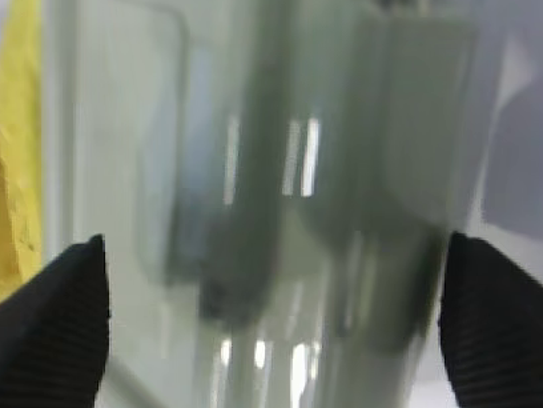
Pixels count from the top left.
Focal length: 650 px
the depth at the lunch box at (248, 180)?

0.104 m

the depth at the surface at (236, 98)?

0.101 m

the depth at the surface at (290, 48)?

0.095 m

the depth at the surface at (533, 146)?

0.129 m

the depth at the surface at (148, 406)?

0.143 m

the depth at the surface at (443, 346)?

0.122 m

